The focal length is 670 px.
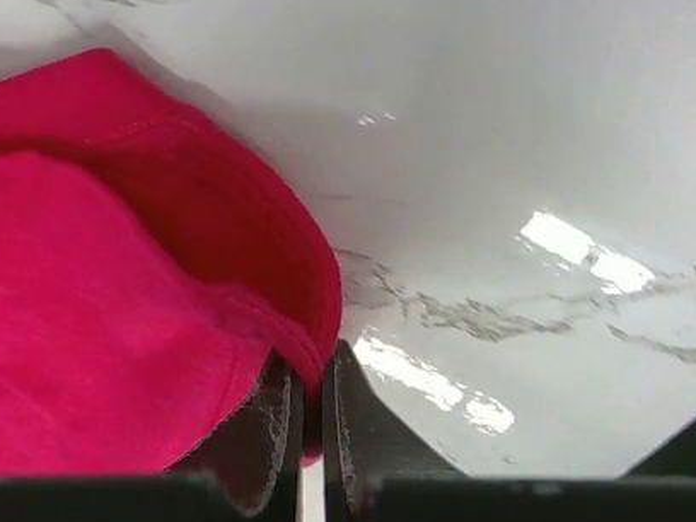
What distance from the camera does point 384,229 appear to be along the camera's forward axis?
6.12 inches

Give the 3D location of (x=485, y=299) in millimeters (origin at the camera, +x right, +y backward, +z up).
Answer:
(32, -159, -9)

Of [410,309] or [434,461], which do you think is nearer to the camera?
[434,461]

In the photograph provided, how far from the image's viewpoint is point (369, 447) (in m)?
0.09

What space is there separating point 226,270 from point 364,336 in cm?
4.2

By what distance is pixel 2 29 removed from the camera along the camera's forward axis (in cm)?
15.2

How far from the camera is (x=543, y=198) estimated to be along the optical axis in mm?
142

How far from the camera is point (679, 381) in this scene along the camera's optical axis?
0.16 m

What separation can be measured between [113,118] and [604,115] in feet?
0.34

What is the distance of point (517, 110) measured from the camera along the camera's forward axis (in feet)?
0.44

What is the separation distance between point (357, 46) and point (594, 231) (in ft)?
0.21

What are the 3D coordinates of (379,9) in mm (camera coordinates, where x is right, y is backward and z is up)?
(6, -129, 49)

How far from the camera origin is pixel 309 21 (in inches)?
5.26

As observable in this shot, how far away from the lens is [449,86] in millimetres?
134

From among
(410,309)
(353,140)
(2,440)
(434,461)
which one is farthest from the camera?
(2,440)

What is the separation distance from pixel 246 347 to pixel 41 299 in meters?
0.06

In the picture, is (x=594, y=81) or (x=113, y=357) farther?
(x=113, y=357)

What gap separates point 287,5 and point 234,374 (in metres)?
0.09

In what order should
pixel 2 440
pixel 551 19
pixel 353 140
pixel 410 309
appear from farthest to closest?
pixel 2 440 > pixel 410 309 > pixel 353 140 > pixel 551 19

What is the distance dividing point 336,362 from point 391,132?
51mm

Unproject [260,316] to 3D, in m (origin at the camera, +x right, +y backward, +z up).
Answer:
(-0.020, -0.148, -0.012)

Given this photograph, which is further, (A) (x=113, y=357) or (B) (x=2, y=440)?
(B) (x=2, y=440)

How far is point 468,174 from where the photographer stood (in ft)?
0.47
